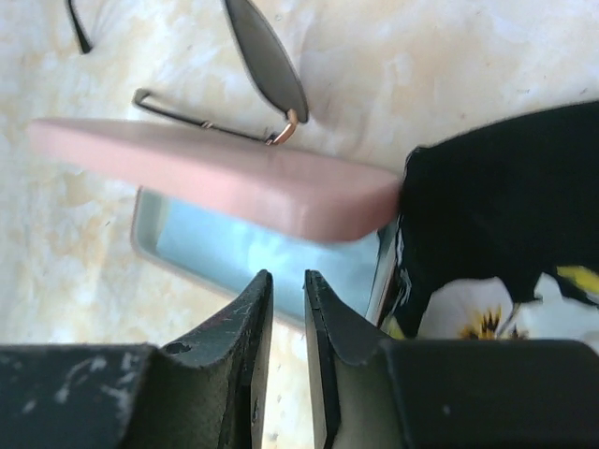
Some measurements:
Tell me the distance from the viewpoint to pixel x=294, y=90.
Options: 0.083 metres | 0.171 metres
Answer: 0.171 metres
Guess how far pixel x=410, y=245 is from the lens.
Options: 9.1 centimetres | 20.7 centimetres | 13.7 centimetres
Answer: 13.7 centimetres
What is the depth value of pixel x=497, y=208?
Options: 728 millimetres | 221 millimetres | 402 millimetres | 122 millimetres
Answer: 122 millimetres
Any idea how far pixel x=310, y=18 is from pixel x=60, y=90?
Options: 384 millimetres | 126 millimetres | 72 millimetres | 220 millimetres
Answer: 220 millimetres
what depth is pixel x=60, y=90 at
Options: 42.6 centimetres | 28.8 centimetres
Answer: 28.8 centimetres
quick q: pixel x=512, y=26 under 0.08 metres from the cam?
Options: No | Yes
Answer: No
